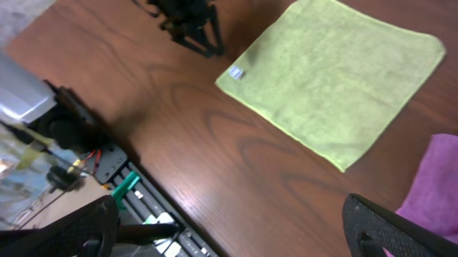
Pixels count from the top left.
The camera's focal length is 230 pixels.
remaining TCP advance to the cloth near (x=336, y=67) (mm): 384
side shift to align with the white tag near (x=236, y=71) (mm; count right as positive): +17
the cloth near (x=336, y=67) horizontal offset from tool tip (mm; positive means right): +209
